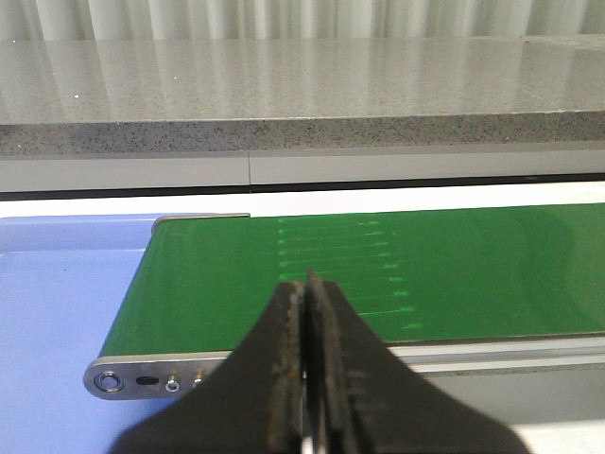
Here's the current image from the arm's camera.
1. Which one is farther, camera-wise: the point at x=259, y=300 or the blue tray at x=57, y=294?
The blue tray at x=57, y=294.
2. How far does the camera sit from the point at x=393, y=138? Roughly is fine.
0.56 m.
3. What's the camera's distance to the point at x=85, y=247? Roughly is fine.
0.47 m.
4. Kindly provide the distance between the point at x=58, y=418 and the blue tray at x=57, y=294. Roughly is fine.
0.14 m.
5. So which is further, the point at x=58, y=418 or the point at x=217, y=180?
The point at x=217, y=180.
